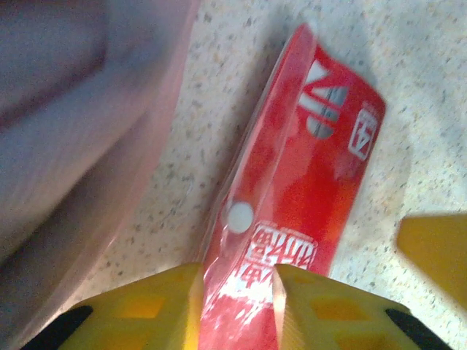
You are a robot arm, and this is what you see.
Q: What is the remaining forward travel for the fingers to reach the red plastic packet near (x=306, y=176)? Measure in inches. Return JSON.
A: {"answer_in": 1.9}
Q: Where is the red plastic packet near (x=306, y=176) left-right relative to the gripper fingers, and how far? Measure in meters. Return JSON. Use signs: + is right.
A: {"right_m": 0.032}
